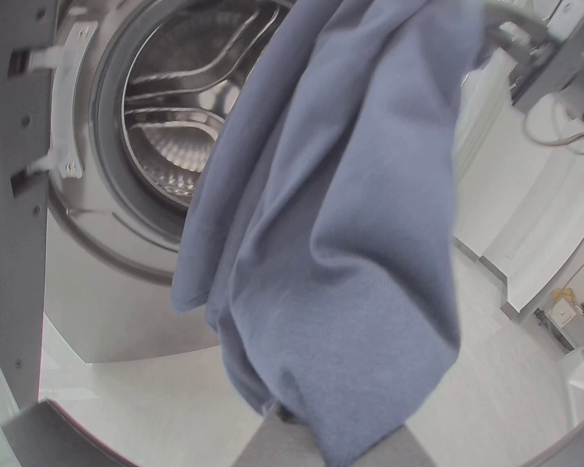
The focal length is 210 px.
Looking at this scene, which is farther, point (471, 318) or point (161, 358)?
point (471, 318)

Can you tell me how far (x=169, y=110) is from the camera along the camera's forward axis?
366 mm

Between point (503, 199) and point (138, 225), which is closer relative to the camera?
point (138, 225)

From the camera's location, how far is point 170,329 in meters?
0.326

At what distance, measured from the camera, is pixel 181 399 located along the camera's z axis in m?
0.325

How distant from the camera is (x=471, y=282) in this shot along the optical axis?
125.5 centimetres

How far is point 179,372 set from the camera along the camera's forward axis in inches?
14.40

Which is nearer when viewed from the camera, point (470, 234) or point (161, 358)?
point (161, 358)

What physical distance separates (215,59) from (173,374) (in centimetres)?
63.3

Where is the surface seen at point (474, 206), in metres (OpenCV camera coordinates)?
(1.948, -0.303, 1.694)

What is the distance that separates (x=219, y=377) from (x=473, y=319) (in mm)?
1297

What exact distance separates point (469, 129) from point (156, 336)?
221.6 cm

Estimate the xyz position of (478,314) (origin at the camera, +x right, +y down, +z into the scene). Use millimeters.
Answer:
(1144, 517, 919)

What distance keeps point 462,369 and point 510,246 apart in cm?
191.8

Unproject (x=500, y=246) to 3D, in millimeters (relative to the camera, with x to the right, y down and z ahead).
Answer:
(2231, 141, 1551)

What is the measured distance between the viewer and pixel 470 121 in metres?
1.201

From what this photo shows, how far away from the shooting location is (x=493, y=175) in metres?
1.488

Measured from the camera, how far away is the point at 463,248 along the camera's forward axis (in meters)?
1.843

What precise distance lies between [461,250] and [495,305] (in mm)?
918

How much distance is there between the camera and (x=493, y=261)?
1.638 m

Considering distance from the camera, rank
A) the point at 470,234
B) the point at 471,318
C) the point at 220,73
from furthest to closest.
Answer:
1. the point at 470,234
2. the point at 471,318
3. the point at 220,73

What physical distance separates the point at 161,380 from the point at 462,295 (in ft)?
5.048

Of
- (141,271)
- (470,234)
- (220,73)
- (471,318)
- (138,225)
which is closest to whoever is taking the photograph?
(138,225)
